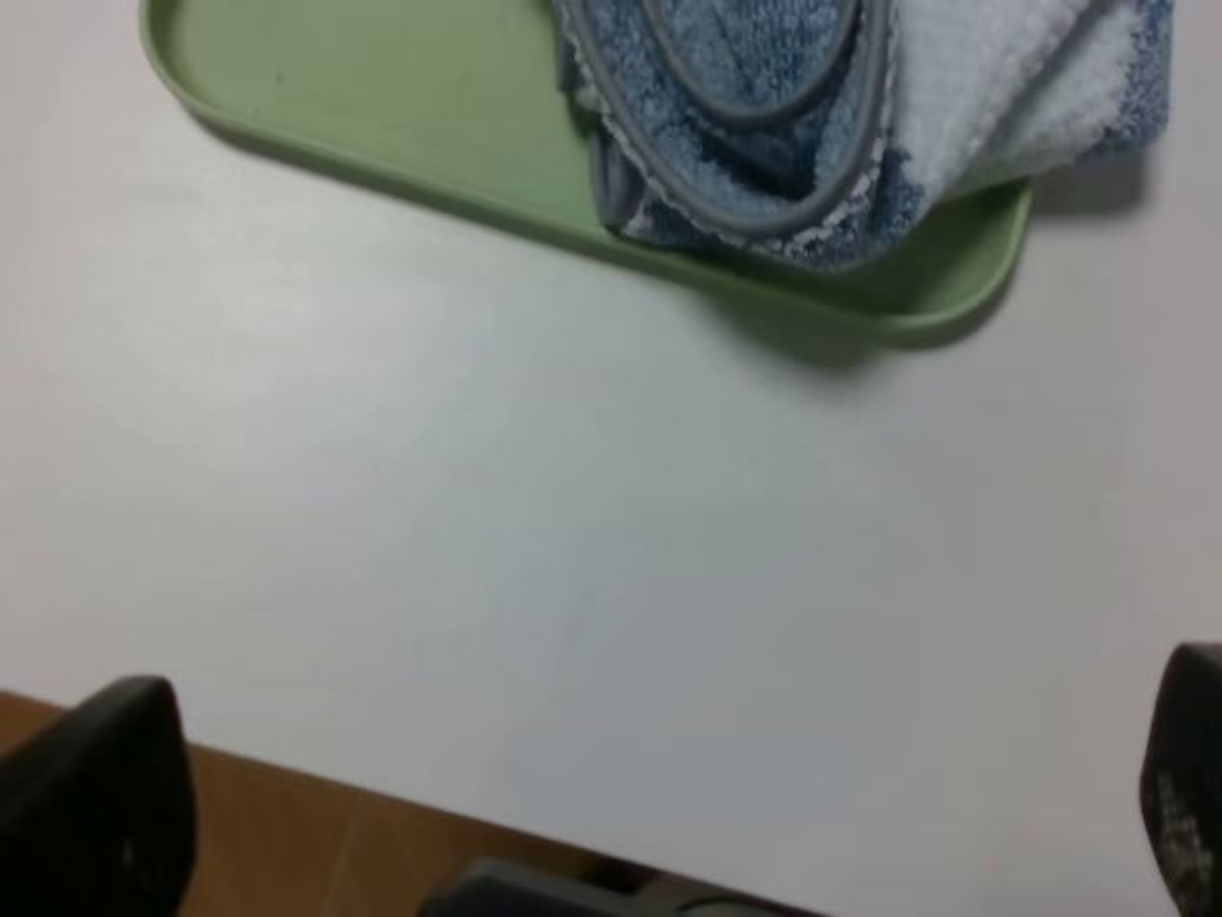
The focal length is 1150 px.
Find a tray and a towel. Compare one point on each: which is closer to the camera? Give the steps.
Tray: at (426, 100), depth ≈ 35.0 cm
Towel: at (791, 132), depth ≈ 28.4 cm
Depths: 28.4 < 35.0
Answer: towel
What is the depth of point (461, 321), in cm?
34.0
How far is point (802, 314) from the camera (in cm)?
34.8
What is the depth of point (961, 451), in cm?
34.5
